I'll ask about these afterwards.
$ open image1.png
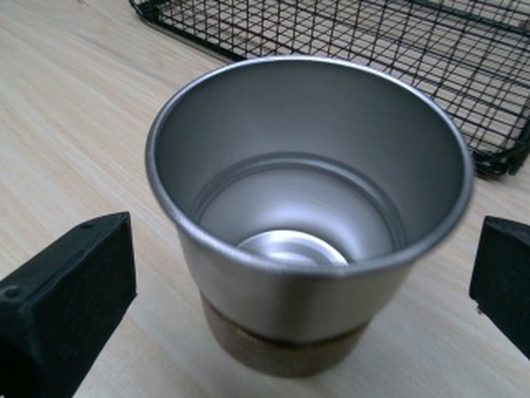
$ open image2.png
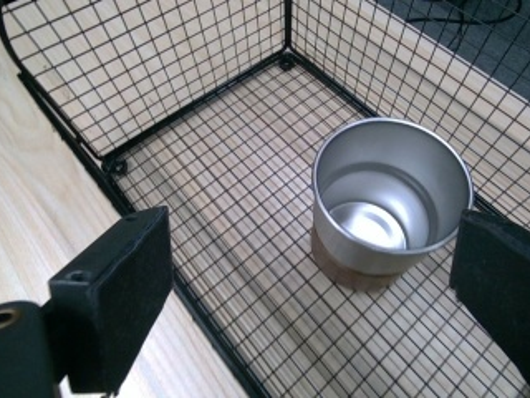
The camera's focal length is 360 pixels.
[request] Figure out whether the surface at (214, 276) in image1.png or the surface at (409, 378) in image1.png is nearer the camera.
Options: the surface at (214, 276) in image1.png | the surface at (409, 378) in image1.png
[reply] the surface at (214, 276) in image1.png
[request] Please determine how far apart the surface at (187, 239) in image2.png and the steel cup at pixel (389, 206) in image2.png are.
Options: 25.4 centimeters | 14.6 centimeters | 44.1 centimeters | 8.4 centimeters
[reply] 14.6 centimeters
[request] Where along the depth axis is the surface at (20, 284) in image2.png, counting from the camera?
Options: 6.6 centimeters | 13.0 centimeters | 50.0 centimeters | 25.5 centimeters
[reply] 25.5 centimeters
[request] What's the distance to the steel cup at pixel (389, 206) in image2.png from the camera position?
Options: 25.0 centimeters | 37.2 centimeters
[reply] 25.0 centimeters
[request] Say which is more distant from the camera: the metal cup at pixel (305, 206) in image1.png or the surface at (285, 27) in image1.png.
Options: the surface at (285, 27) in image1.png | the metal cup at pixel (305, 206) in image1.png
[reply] the surface at (285, 27) in image1.png
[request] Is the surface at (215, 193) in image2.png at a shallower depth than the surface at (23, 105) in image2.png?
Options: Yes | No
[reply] Yes
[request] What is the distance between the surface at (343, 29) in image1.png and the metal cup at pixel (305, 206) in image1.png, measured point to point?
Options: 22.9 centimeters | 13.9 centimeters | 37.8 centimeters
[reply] 22.9 centimeters
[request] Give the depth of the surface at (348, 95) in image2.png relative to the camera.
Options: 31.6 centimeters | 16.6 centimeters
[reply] 31.6 centimeters
